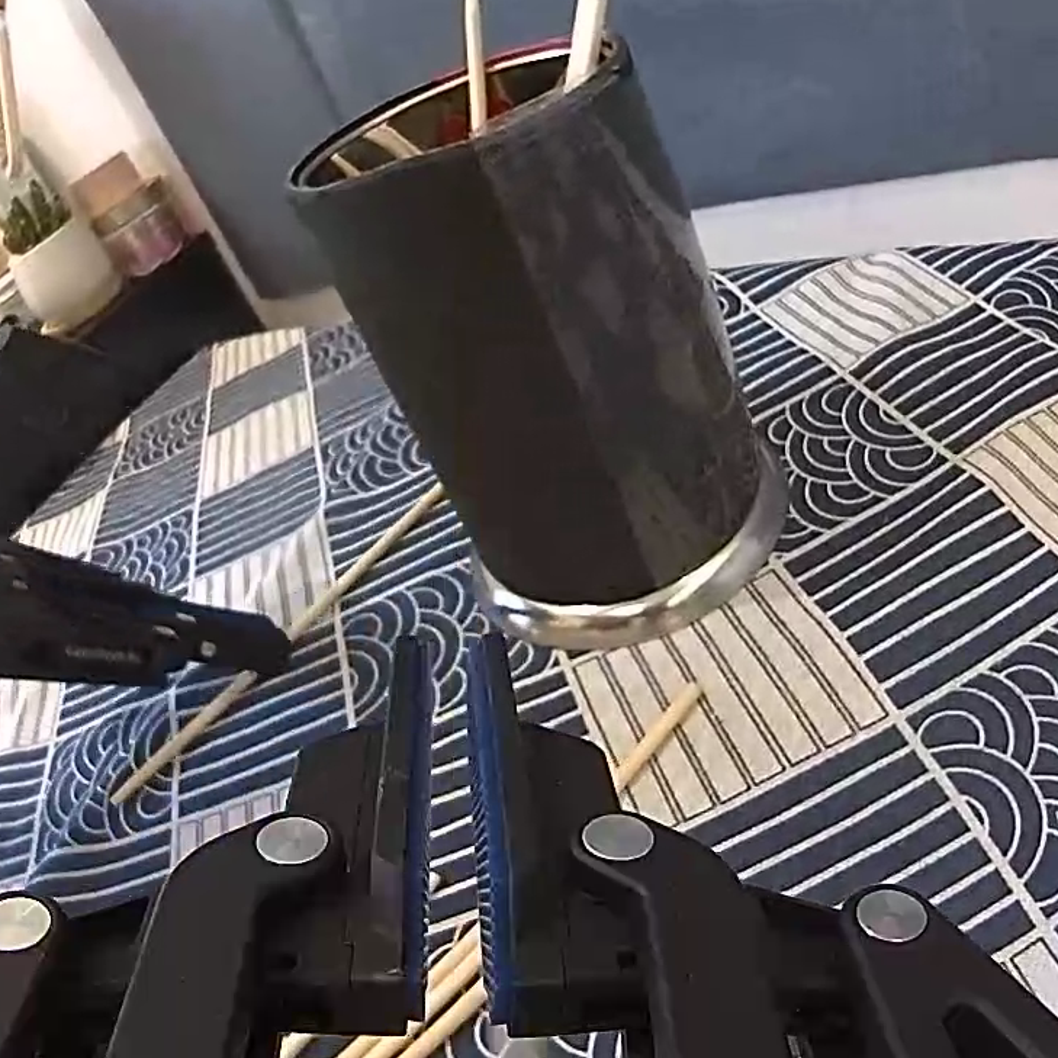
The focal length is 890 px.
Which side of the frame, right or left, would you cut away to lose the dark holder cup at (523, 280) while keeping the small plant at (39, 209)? Right
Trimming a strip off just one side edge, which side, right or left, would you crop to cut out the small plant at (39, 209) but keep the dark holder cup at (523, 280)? Left
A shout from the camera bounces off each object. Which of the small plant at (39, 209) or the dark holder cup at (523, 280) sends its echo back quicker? The dark holder cup
